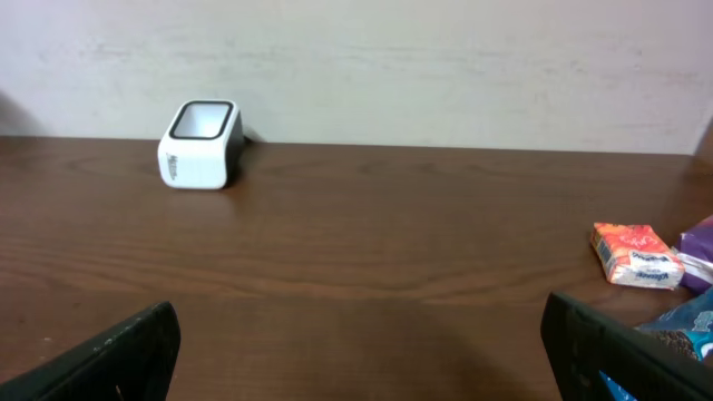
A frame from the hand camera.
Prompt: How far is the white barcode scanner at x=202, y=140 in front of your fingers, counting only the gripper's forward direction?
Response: 37.4 centimetres.

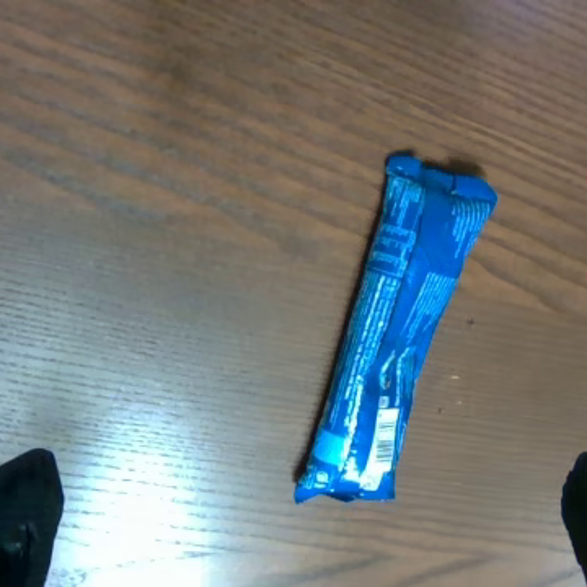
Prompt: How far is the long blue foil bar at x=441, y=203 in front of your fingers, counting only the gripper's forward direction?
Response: 19.2 centimetres.

